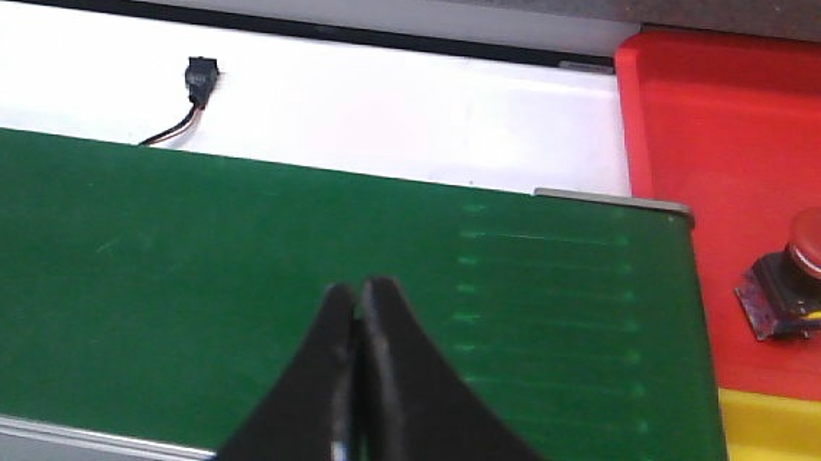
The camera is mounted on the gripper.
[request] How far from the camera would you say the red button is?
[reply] 34.5 cm
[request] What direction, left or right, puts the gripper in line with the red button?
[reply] right
